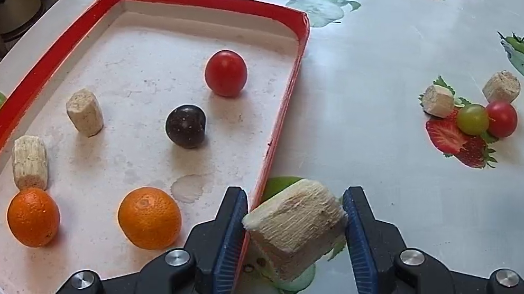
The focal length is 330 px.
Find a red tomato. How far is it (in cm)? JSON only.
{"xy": [226, 74], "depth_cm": 22.1}
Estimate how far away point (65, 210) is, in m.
0.165
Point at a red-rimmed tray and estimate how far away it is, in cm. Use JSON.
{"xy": [140, 47], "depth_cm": 26.6}
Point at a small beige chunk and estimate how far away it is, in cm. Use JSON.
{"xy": [82, 107], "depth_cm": 18.6}
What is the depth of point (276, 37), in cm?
29.0
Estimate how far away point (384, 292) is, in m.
0.071
